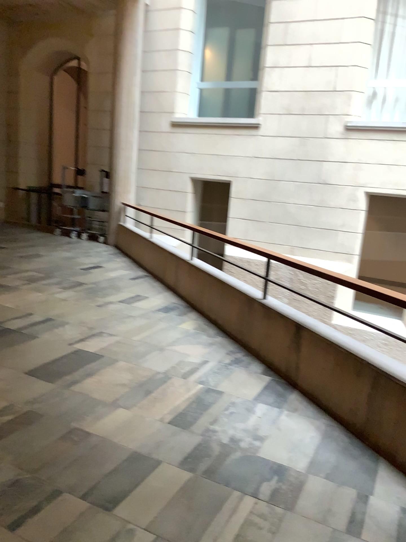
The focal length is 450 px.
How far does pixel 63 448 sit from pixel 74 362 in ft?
3.83

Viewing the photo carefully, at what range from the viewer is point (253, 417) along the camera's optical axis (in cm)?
296

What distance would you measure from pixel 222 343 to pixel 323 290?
4.29ft

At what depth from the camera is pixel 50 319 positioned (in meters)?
4.46

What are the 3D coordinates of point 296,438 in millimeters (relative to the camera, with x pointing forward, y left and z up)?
(2750, -562, -1029)

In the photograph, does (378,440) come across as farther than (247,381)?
No

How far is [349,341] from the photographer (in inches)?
117

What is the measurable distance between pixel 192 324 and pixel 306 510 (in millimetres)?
2750

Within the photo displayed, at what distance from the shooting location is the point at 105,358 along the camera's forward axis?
12.1 ft

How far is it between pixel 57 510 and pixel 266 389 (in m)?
1.77

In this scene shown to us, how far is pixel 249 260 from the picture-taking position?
467cm

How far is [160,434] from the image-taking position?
2.67 meters

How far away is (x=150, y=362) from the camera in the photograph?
12.1 feet

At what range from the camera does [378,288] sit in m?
2.86

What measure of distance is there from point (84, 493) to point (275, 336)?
2060 mm

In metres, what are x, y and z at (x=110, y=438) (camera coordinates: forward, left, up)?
(2.58, 0.54, -0.97)

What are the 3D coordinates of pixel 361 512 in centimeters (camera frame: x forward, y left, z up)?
(216, -76, -116)

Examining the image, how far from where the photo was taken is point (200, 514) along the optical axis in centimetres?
205

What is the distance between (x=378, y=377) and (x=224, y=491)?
1.12m
